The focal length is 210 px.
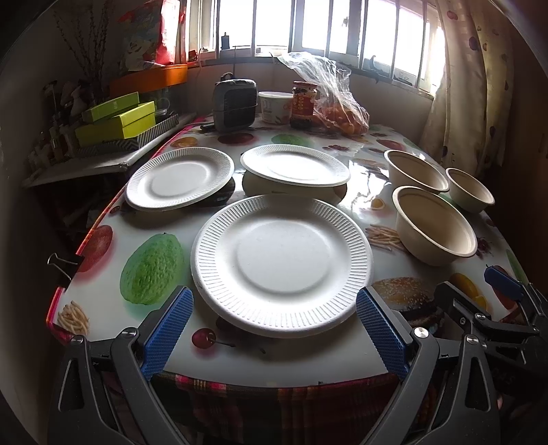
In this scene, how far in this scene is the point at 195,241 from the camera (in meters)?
0.202

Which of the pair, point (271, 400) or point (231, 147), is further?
point (231, 147)

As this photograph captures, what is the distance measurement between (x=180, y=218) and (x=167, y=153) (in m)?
0.176

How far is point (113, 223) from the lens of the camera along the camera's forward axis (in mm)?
229

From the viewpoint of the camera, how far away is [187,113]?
696mm

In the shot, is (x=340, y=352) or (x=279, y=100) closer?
(x=340, y=352)

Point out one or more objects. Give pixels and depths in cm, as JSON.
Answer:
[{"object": "big white plate", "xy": [282, 263], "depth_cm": 19.9}, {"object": "bench", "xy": [342, 359], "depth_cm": 13.2}, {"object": "back plate", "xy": [294, 164], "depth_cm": 34.6}, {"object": "red-label jar", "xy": [303, 104], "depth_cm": 47.9}, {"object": "white tub", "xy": [275, 107], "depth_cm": 51.8}, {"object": "small grey heater", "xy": [234, 104], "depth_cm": 43.3}]

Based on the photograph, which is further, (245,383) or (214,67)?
(214,67)

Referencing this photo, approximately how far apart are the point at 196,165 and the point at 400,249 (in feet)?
1.082

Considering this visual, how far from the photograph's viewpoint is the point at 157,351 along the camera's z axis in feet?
0.215

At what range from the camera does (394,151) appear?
1.058 feet

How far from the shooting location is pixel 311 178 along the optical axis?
0.310m

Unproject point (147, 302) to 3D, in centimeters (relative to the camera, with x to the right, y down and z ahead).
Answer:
(-11.3, 6.6, 15.9)

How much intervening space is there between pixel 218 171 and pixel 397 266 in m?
0.277

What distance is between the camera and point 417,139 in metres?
0.730

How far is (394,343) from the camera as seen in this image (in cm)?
6.6

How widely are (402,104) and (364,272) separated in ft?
2.847

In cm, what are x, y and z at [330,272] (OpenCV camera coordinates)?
(5.5, 4.0, 19.2)
